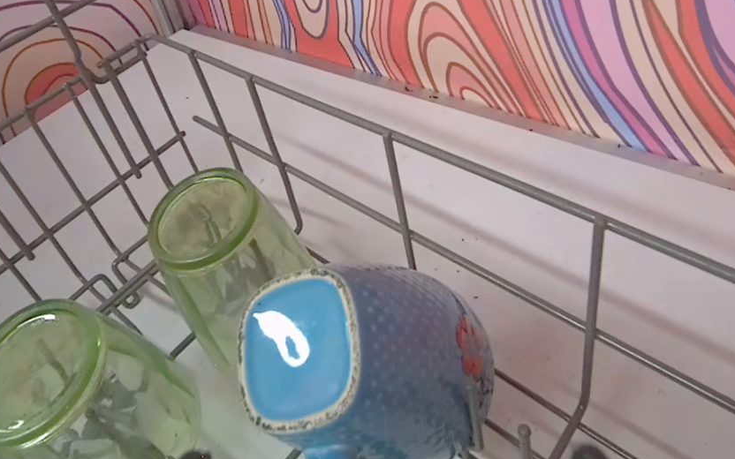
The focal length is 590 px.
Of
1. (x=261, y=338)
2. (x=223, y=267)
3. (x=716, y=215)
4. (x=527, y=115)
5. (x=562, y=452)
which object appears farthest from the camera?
(x=527, y=115)

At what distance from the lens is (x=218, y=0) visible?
2.580 feet

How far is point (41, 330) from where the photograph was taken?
289mm

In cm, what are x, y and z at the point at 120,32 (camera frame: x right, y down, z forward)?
(-34.4, -26.1, 80.7)

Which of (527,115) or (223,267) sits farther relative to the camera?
(527,115)

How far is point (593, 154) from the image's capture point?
49.6 centimetres

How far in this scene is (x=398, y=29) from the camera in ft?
1.998

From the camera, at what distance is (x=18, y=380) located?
0.277m

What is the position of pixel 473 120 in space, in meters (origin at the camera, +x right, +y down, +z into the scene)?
(0.102, -0.100, 0.557)

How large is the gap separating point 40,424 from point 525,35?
0.448 m

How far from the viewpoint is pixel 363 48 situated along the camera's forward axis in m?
0.657

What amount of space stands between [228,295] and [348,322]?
13.1 cm

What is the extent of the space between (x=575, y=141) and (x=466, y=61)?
133 millimetres

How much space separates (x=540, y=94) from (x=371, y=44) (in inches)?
8.00

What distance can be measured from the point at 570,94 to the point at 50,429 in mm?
454

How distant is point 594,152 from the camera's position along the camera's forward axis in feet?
1.634

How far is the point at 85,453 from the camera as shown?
275 mm

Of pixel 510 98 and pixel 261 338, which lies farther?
pixel 510 98

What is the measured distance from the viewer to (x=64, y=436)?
0.869 ft

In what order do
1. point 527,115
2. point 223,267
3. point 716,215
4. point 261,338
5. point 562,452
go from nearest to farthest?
point 261,338 < point 223,267 < point 562,452 < point 716,215 < point 527,115

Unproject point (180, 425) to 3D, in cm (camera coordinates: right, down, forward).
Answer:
(-9.6, 9.2, 32.3)

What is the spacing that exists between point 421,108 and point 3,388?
1.364 feet
